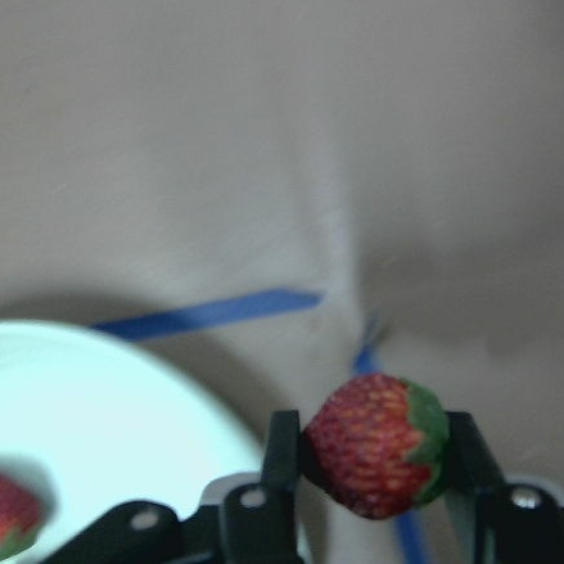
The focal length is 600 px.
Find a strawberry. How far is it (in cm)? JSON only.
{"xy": [378, 446], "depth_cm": 13.2}
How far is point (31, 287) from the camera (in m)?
0.23
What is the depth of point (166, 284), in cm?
22.9
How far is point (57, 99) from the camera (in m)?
0.22
